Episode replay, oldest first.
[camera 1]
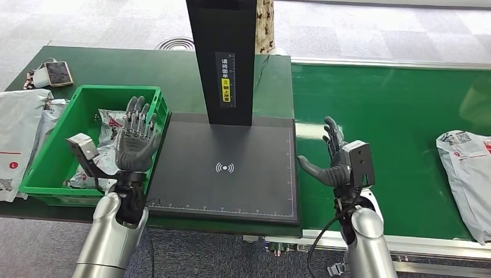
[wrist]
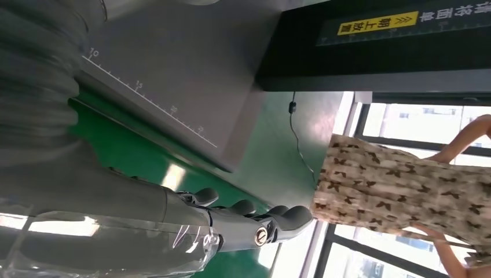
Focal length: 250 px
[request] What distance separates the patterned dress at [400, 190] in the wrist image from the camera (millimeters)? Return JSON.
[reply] {"value_mm": 733}
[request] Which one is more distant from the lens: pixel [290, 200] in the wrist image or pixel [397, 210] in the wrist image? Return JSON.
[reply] {"value": "pixel [397, 210] in the wrist image"}
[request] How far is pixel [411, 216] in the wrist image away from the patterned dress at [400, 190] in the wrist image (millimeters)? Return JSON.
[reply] {"value_mm": 80}
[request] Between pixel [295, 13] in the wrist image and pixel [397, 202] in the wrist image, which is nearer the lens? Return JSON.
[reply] {"value": "pixel [295, 13] in the wrist image"}
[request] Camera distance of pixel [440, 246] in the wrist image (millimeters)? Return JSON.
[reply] {"value_mm": 766}
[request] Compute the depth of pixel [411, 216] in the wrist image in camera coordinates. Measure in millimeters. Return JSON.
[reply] {"value_mm": 726}
